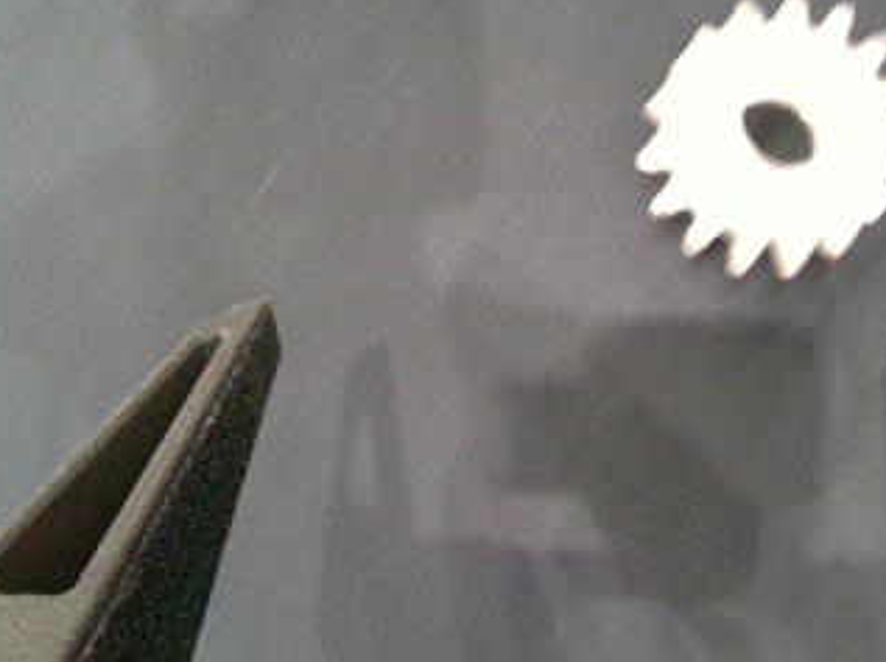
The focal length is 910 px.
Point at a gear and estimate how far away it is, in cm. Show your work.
Pixel: (783, 141)
Endpoints: (689, 256), (849, 43)
Size in pixels = √((849 - 689)² + (256 - 43)²) = 266 px
Actual size ≈ 4.4 cm
Distance from the camera = focal length × actual size / size in pixels = 910 × 4.4 / 266 = 15.1 cm
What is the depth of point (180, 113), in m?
0.18
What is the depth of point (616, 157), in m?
0.17
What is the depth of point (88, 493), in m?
0.09
